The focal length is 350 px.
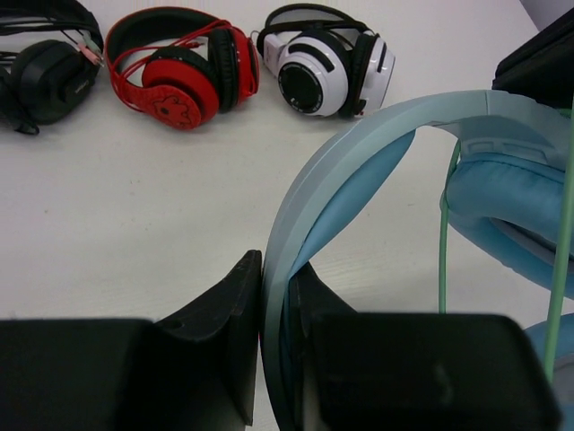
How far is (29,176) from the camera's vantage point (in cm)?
36.5

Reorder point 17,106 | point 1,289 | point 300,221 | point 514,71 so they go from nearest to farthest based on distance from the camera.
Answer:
point 300,221, point 514,71, point 1,289, point 17,106

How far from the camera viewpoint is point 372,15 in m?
0.577

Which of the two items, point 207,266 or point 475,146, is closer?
point 475,146

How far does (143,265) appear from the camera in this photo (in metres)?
0.353

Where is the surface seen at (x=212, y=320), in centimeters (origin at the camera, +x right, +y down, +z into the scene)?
(-1.7, 2.2, 7.7)

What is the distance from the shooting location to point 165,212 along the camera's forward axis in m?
0.379

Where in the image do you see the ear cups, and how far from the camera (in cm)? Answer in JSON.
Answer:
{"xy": [503, 202], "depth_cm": 15.0}

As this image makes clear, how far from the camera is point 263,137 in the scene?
441 millimetres

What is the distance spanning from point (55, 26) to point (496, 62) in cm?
65.5

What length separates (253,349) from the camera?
11.1cm

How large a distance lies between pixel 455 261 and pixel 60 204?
0.451m

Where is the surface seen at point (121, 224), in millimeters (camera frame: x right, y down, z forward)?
(-176, 4, 365)

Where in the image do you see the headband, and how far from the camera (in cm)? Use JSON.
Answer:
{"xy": [360, 157], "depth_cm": 11.2}

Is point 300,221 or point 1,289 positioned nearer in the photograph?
point 300,221

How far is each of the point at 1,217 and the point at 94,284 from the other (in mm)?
117

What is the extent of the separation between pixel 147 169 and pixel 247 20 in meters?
0.285

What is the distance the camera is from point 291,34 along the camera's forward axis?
44.4 centimetres

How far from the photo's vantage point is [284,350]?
4.55 inches
